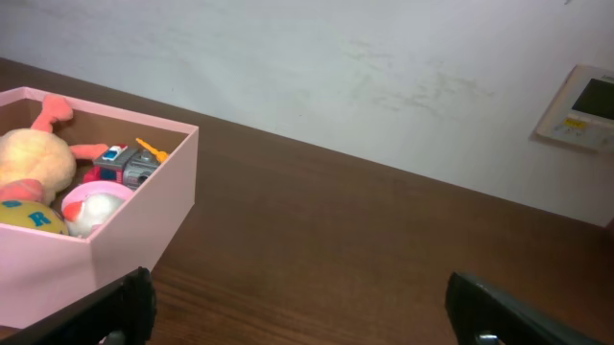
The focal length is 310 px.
In the actual world, the white wall panel at 580,105 is how far from the container at 144,218 (cm)? Return JSON.
Answer: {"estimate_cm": 65.7}
Given 43 centimeters, is the container at 144,218 nearer the camera than that? Return JSON.
Answer: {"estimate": true}
For the white wall panel at 580,105 and pixel 600,201, which is farther from the camera? Return JSON.
Answer: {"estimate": "pixel 600,201"}
Can you measure pixel 147,309 to pixel 294,254 (cm)? Return JSON.
Answer: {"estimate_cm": 27.3}
Is the separation between pixel 85,204 and the camera under 50 centimeters? Return JSON.
Answer: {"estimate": true}
How do pixel 180,155 and pixel 294,254 compare, which is closer to the camera? Return JSON.
Answer: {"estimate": "pixel 180,155"}
Judging by depth only, is pixel 398,42 nearer to the viewer than pixel 147,309? Return JSON.
Answer: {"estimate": false}
is pixel 63,285 further away than 8 centimeters from cam
Return JSON.
Answer: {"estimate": true}
